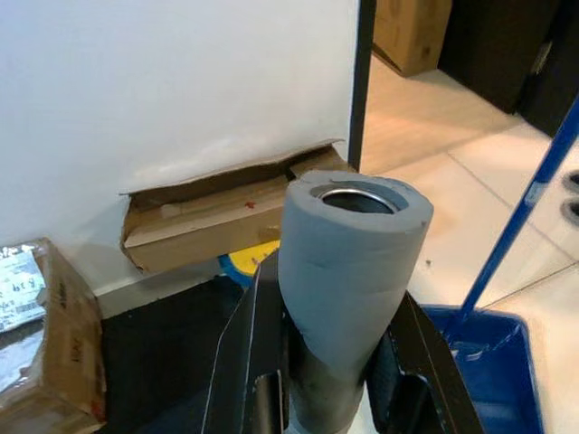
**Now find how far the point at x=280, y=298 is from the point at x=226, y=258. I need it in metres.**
0.630

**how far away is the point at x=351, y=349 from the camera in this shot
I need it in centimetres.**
7.1

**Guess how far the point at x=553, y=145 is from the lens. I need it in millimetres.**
451

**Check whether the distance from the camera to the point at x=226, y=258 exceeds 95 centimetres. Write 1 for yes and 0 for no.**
0

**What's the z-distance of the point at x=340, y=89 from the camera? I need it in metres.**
0.751

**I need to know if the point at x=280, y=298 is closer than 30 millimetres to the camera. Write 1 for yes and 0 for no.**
0

